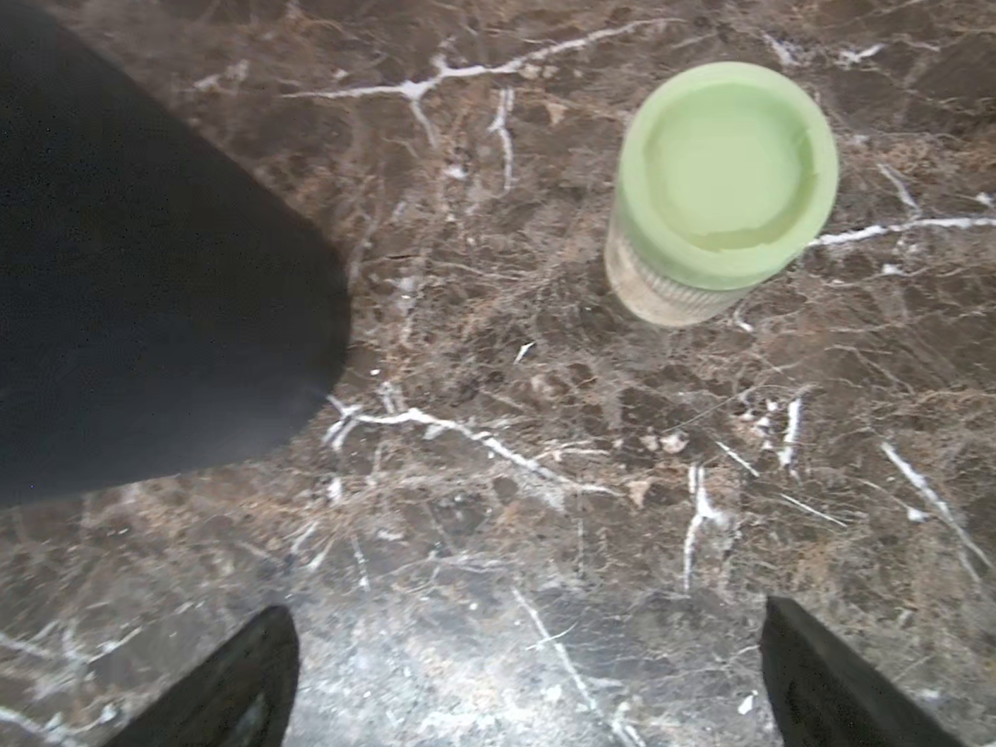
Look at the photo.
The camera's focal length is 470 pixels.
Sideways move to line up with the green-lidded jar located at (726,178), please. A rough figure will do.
right by 0.07 m

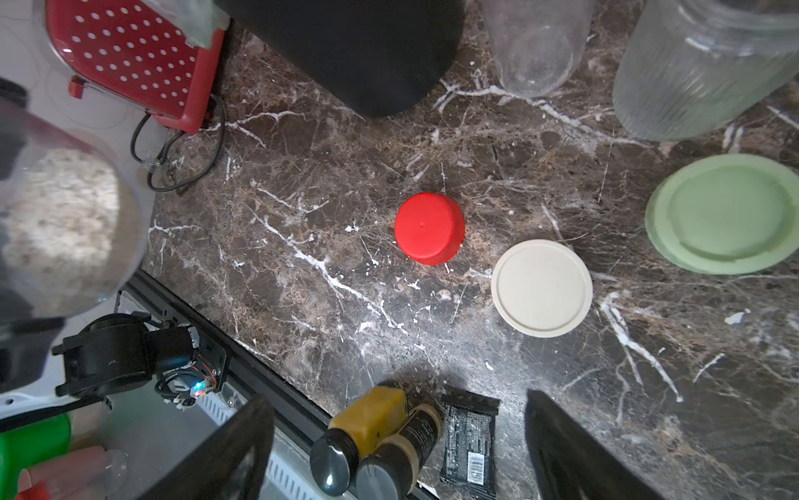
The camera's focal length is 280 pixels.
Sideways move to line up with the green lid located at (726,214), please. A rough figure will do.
right by 0.24 m

